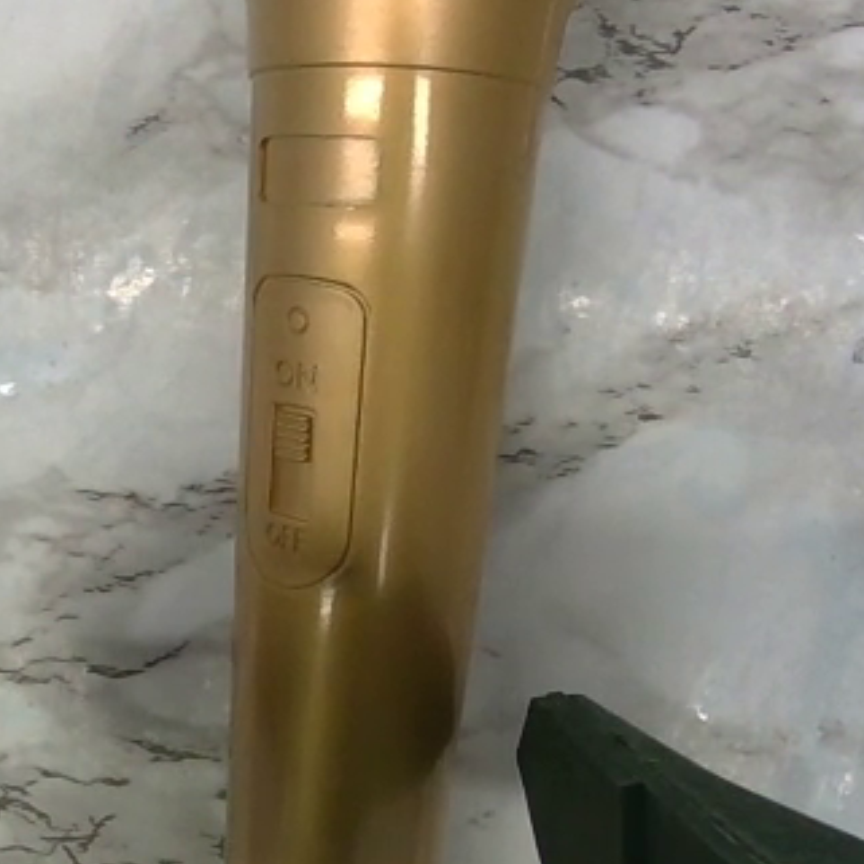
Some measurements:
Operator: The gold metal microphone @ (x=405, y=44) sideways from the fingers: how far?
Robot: Just about 1.9 centimetres to the right.
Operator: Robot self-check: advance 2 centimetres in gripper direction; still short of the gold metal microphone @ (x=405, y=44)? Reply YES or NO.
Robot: YES
